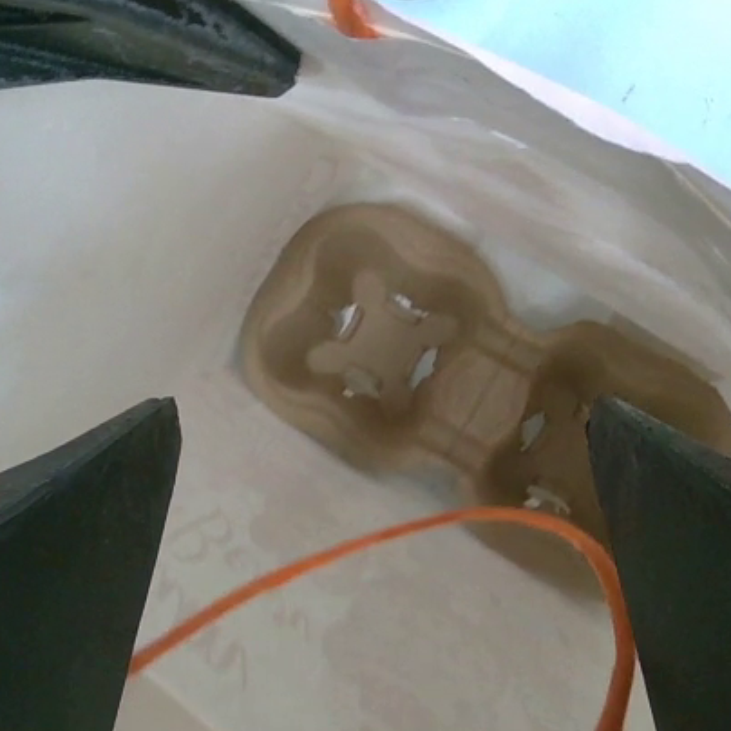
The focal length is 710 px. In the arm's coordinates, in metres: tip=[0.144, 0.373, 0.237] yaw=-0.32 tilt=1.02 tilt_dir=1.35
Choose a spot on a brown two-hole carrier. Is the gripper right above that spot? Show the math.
Brown two-hole carrier: pixel (476, 377)
Going straight down, the gripper lands at: (459, 413)
Error right in the image ≈ 0.009 m
Error up in the image ≈ 0.018 m
Image right, in the arm's axes = (cos(yaw), sin(yaw)) = (cos(-0.32), sin(-0.32)) = (0.949, -0.315)
Image up, in the arm's axes = (-sin(yaw), cos(yaw)) = (0.315, 0.949)
Move = error right × image right + error up × image up = 0.009 × (0.949, -0.315) + 0.018 × (0.315, 0.949) = (0.014, 0.014) m
Goal = tip + move = (0.144, 0.373) + (0.014, 0.014) = (0.158, 0.387) m
Distance to move = √(0.014² + 0.014²) = 0.01980 m
Lined up (within 0.02 m)? 0.01980 < 0.02, so yes
